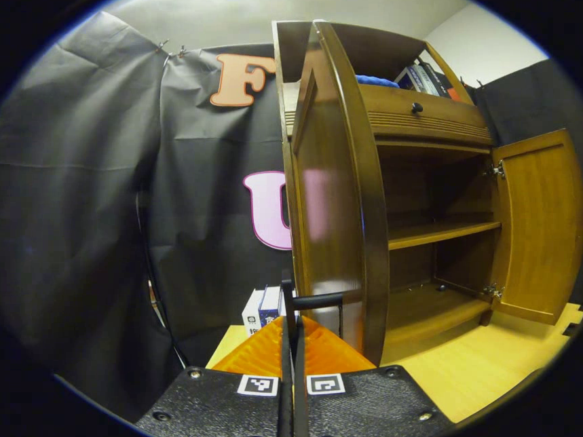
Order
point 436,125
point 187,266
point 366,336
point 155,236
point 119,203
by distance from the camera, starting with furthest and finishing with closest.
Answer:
point 187,266 → point 155,236 → point 119,203 → point 436,125 → point 366,336

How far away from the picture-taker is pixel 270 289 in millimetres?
492

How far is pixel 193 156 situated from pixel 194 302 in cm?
49.7

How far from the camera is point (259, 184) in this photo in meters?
0.68

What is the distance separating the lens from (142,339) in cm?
39.4

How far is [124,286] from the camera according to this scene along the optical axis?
376mm

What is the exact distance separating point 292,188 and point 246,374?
12.27 inches

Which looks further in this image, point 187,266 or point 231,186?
point 231,186

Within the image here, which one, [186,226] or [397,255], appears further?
[397,255]

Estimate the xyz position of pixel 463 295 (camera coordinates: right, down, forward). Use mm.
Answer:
(586, 299, 520)

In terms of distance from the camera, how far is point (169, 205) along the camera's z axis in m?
0.52

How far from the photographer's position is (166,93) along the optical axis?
1.726ft

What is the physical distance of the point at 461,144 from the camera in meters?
0.35

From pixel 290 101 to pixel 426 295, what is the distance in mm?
791

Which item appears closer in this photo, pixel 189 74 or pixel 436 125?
pixel 436 125

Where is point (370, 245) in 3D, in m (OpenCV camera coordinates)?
(0.041, 0.016, 0.106)

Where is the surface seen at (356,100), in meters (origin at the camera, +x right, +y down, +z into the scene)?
(0.040, -0.082, 0.110)

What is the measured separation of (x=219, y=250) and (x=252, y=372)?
24.00 inches

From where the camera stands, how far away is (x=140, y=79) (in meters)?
0.41

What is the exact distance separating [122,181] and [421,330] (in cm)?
86.2

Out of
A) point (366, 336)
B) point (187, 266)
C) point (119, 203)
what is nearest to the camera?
point (366, 336)

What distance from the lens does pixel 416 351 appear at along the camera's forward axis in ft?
1.19

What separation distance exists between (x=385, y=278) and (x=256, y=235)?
601 mm
